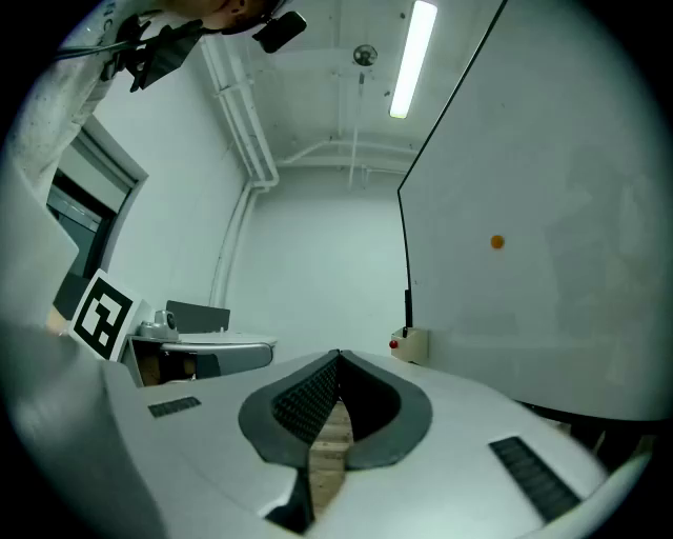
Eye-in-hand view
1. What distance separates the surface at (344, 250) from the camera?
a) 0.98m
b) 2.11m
b
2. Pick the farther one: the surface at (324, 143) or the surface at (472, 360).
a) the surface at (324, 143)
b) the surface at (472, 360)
a
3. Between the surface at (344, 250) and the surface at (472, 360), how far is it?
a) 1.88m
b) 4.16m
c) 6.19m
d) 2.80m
a
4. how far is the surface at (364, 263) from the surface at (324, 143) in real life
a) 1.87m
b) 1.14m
a
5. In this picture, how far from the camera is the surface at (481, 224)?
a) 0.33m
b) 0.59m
a
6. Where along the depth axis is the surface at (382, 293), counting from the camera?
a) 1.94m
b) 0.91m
a
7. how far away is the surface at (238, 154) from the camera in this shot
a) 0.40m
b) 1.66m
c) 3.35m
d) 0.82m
b
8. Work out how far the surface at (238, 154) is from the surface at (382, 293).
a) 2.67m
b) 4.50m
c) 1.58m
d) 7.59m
a
